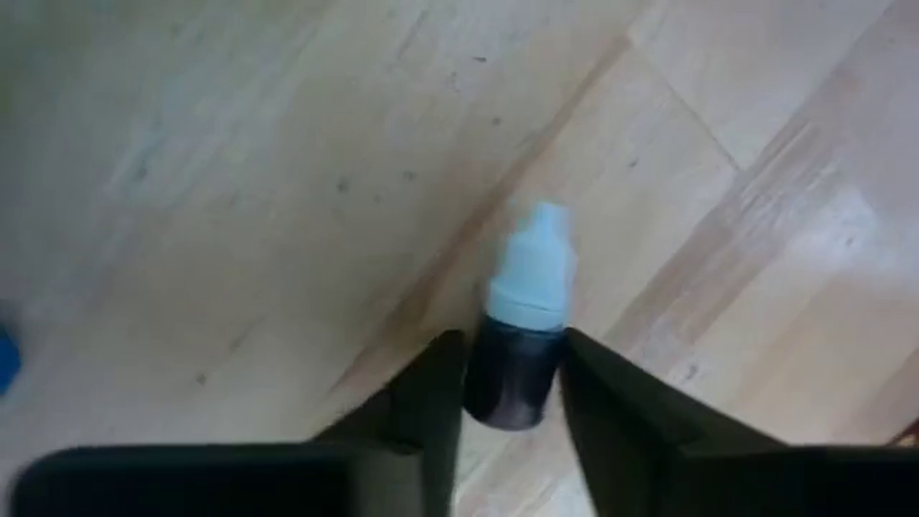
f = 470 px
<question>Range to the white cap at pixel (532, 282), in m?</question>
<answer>I'd say 0.084 meters.</answer>
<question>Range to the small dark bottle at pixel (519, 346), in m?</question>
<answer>I'd say 0.086 meters.</answer>
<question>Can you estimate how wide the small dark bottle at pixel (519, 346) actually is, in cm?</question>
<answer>It measures about 1.5 centimeters.</answer>
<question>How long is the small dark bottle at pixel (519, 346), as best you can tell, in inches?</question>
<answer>Somewhere around 1.7 inches.</answer>
